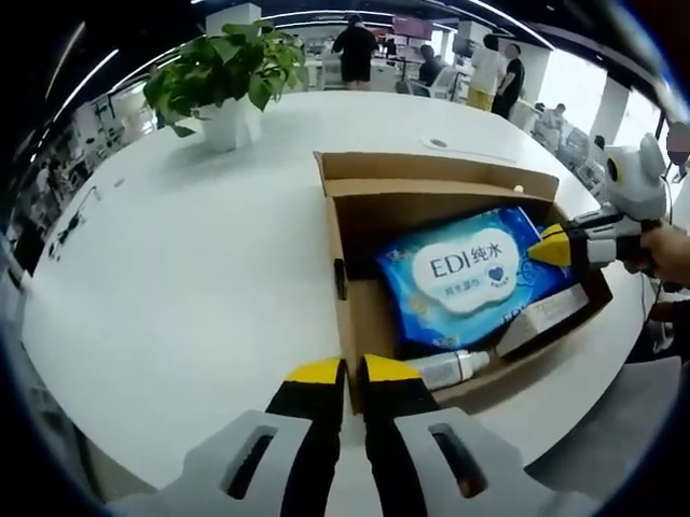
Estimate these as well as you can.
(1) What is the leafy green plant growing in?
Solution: A white pot
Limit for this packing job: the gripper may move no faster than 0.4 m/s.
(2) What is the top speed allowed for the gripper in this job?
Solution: The gripper may move at up to 0.4 m/s.
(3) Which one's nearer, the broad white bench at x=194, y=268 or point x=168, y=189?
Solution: the broad white bench at x=194, y=268
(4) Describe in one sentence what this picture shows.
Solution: A gripper with yellow-tipped jaws faces an open cardboard box of packaged items on a white table, while another gripper reaches in from the right and people stand and sit in an office behind.
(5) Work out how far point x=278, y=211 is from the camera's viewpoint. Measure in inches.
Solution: around 11.7 in
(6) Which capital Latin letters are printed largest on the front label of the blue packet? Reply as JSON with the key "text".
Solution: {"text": "EDI"}
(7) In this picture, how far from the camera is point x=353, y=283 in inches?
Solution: around 9.0 in
